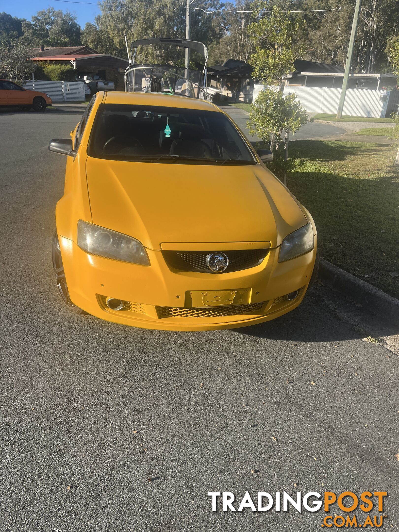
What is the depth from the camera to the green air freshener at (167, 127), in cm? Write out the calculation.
Opposite edges: (167, 116), (167, 137)
Physical span across the line of sight ≈ 20.8 cm
Span in the image = 137 - 116 = 21 px
Focal length ≈ 420 px
Depth = focal length × physical span / span in the image = 420 × 20.8 / 21 = 416.0 cm
